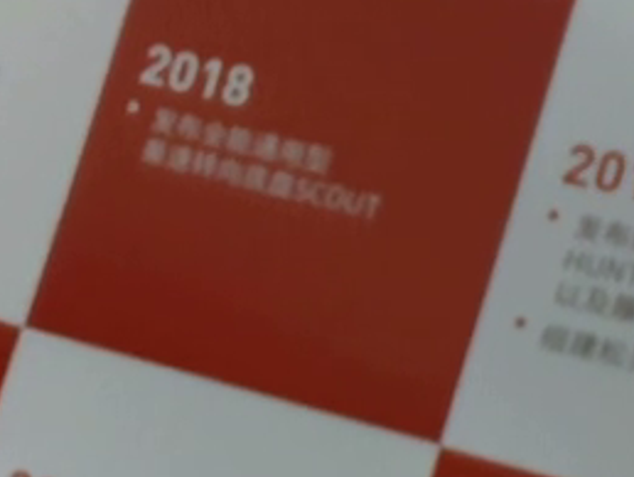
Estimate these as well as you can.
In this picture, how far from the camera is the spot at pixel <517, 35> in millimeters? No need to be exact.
139mm
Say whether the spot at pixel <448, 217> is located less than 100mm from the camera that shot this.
No
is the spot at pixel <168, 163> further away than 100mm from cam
Yes
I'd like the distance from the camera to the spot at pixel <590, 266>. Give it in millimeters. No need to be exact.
132mm
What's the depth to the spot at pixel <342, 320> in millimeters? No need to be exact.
135mm
